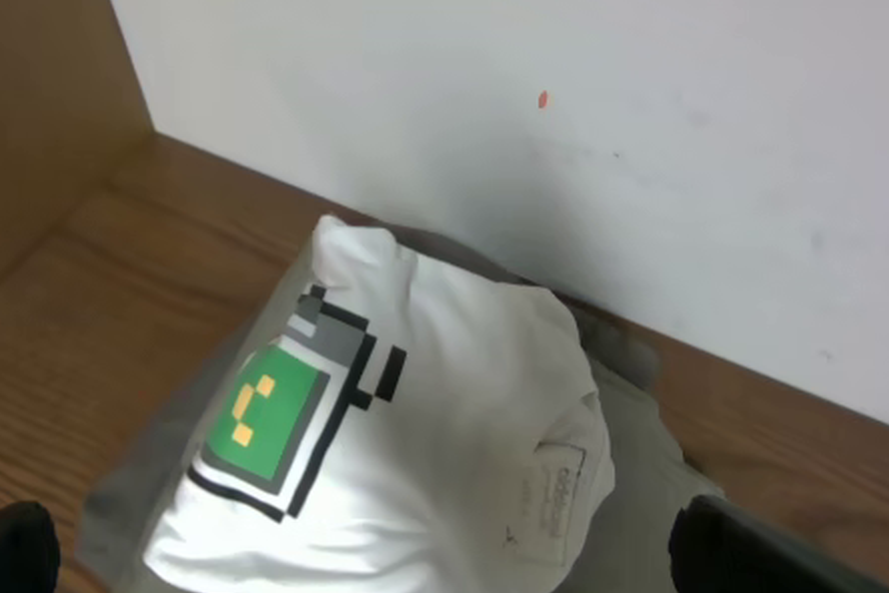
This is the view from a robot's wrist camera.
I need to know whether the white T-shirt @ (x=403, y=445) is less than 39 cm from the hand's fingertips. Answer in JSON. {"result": true}
